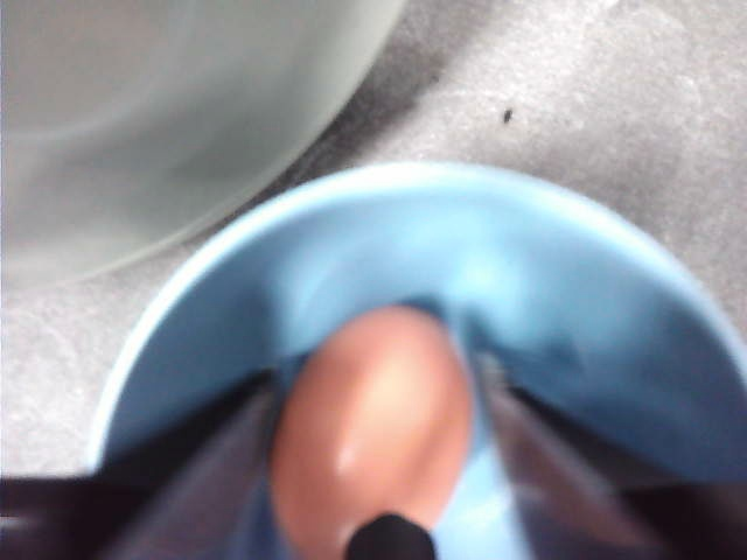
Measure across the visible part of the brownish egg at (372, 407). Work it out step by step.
Actual span: about 4.2 cm
Opposite edges: (372, 312), (372, 517)
Apparent span = 517 - 312 = 205 px
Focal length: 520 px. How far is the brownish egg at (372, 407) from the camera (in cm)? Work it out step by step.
Distance = focal length * actual span / apparent span = 520 * 4.2 / 205 = 10.7 cm
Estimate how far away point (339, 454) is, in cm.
10.3
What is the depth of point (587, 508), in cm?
8.3
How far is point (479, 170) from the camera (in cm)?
15.0
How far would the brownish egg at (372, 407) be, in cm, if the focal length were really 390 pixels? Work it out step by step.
Distance = focal length * actual span / apparent span = 390 * 4.2 / 205 = 8.0 cm
